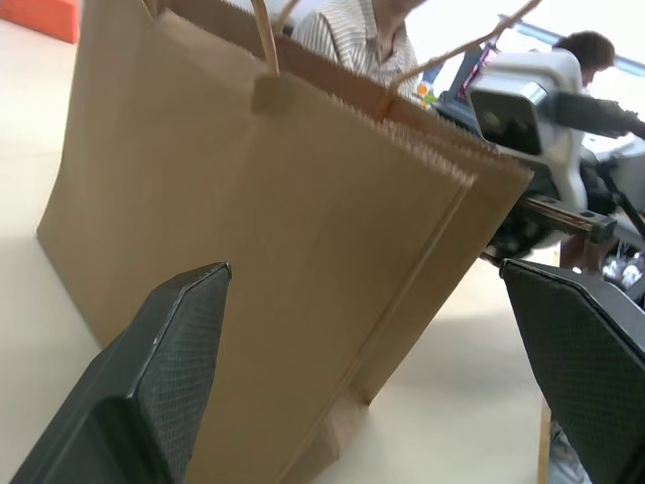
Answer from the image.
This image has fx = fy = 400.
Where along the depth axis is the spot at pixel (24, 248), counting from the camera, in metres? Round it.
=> 0.23
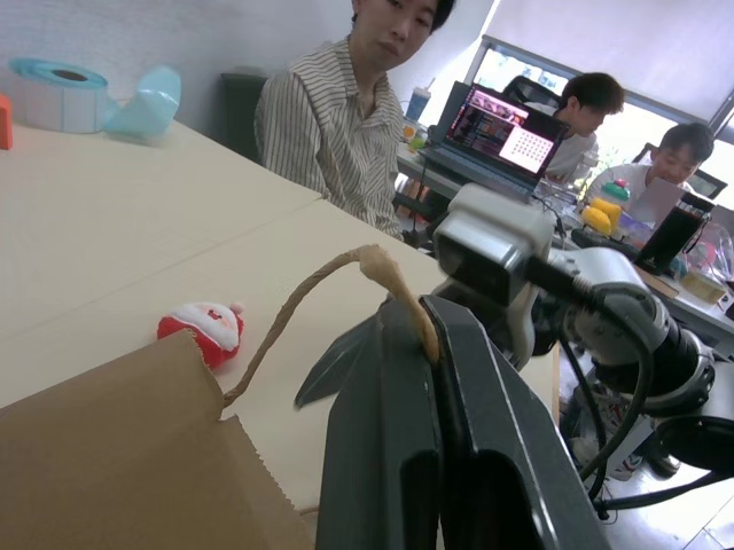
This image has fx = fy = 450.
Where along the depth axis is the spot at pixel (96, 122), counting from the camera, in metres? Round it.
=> 0.64
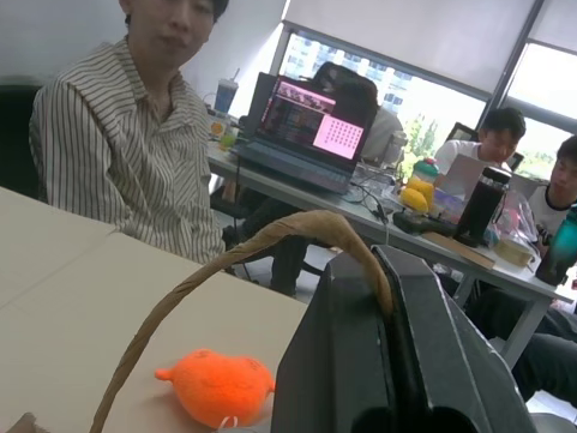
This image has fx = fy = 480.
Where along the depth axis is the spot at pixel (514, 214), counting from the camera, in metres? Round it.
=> 1.21
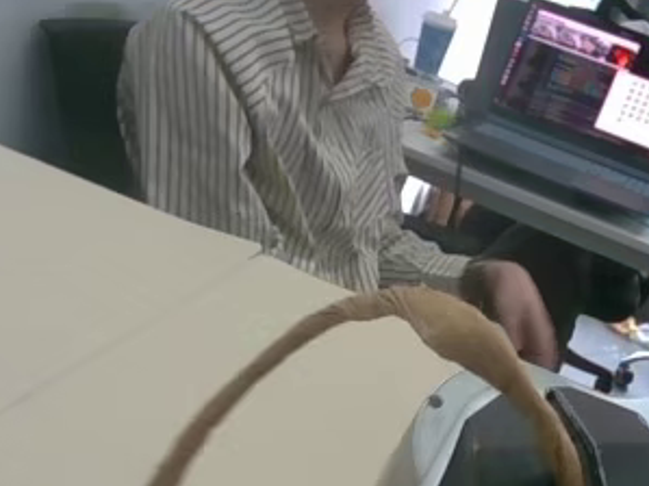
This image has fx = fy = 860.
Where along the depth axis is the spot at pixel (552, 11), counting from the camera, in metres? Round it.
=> 1.31
